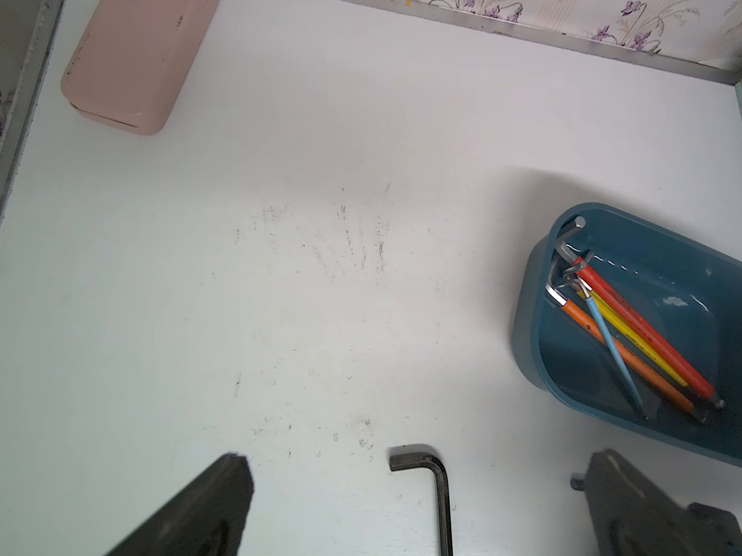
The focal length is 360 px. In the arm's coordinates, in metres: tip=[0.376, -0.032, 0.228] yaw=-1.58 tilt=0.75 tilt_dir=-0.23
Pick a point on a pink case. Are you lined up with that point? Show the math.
Pink case: at (138, 46)
Spot straight below the gripper: (369, 398)
Offset right in the picture ≈ -0.204 m
Offset up in the picture ≈ 0.269 m
Picture right, in the arm's axes = (cos(yaw), sin(yaw)) = (cos(-1.58), sin(-1.58)) = (-0.009, -1.000)
Picture up, in the arm's axes = (-sin(yaw), cos(yaw)) = (1.000, -0.009)
Move = offset right × picture right + offset up × picture up = -0.204 × (-0.009, -1.000) + 0.269 × (1.000, -0.009) = (0.271, 0.202) m
Goal = tip + move = (0.376, -0.032) + (0.271, 0.202) = (0.647, 0.170) m
Distance to move = √(0.271² + 0.202²) = 0.338 m
Lined up (within 0.02 m)? 0.338 ≥ 0.02, so no
